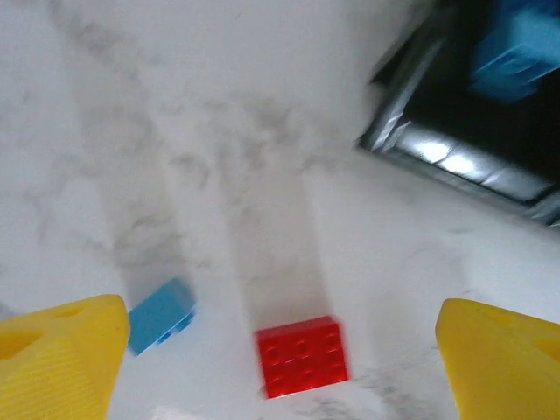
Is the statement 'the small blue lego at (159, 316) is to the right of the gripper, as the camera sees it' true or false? false
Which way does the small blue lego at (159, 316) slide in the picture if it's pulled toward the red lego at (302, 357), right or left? right
